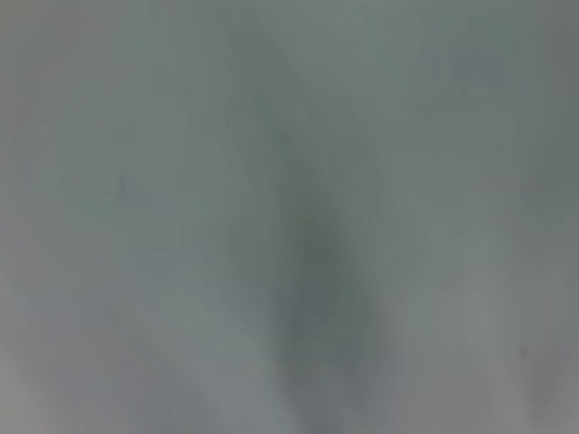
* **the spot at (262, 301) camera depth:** 7.5 inches
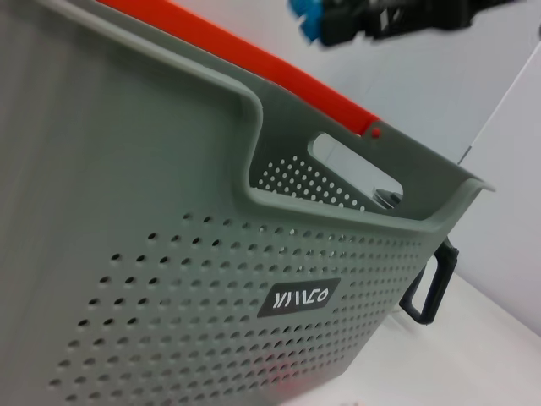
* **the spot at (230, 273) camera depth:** 8.8 inches
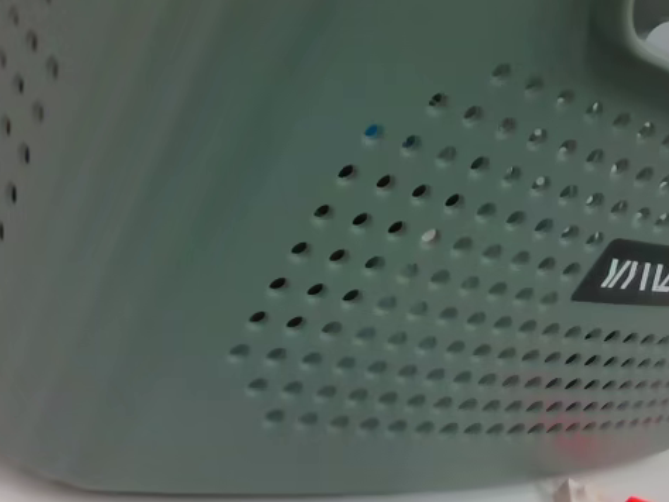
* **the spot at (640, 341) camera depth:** 10.8 inches
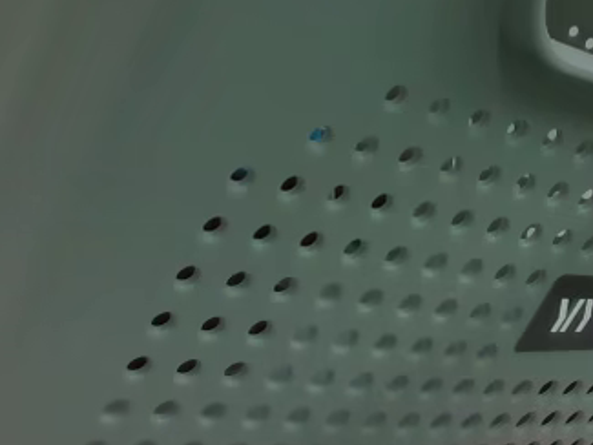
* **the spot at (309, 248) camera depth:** 7.6 inches
